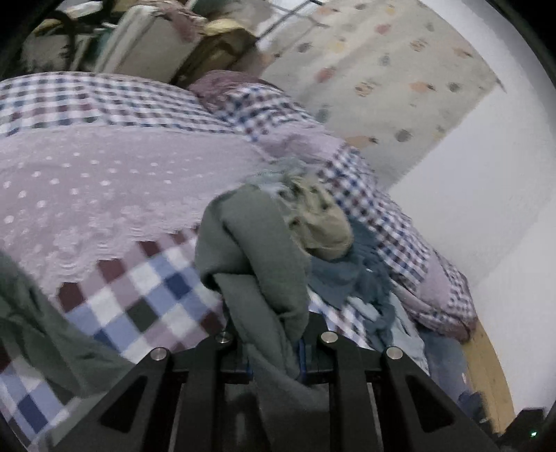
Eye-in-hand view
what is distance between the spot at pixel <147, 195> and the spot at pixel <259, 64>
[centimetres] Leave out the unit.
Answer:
134.6
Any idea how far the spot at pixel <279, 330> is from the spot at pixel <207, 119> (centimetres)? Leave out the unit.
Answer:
67.6
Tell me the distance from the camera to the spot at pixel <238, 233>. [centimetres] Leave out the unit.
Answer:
8.4
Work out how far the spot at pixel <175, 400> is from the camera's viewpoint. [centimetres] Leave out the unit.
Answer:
6.0
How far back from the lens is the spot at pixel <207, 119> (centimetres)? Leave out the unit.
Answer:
57.0
